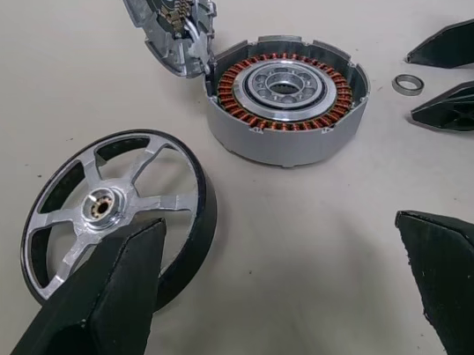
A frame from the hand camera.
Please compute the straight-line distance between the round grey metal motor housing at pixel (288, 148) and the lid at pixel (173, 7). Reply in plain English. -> Around 3.4 inches, point to point.
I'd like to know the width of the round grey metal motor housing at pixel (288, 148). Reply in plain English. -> My estimate is 3.3 inches.
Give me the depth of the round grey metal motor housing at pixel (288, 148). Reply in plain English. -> Maybe 6.7 inches.
